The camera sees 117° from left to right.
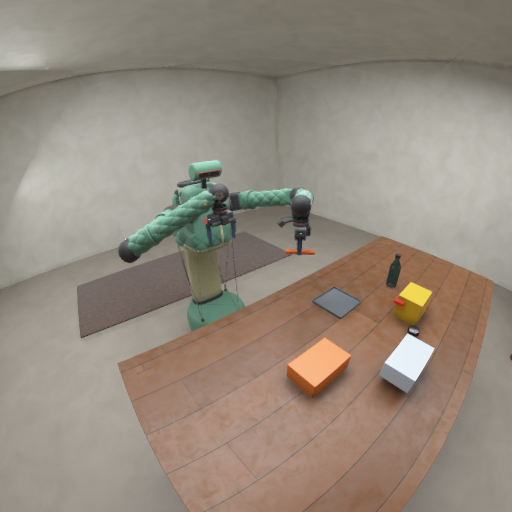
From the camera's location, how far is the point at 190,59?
301.2 cm

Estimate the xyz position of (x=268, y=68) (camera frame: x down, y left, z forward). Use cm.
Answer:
(-356.1, -23.7, 382.9)

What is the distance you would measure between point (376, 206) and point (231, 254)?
2558 mm

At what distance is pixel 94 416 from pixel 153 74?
15.065ft

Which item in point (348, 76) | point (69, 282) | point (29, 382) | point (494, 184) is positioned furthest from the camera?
point (348, 76)

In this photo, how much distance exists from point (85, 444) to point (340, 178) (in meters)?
4.985

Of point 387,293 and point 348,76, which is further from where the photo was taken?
point 348,76

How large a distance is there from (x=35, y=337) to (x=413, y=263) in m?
3.528

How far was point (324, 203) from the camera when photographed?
478.2cm

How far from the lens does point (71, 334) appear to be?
1989mm

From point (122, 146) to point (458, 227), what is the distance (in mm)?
5286

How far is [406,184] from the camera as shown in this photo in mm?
3295

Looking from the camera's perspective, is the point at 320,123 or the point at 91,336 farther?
the point at 320,123

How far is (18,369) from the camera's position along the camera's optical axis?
4.746ft

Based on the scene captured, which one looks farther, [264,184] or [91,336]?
[264,184]

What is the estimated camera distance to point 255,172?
16.928 ft

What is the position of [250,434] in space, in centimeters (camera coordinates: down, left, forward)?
(49.3, 1.5, 57.0)

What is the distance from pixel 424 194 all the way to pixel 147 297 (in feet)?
13.195

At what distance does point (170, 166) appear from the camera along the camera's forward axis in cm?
401.0

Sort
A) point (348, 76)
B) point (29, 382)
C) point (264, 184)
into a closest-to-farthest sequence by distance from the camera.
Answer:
point (29, 382), point (348, 76), point (264, 184)

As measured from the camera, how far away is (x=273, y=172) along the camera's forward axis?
5455 mm

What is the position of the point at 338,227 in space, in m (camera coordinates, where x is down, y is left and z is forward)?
(-0.520, -1.504, 4.381)

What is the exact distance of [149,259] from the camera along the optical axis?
3.454 meters
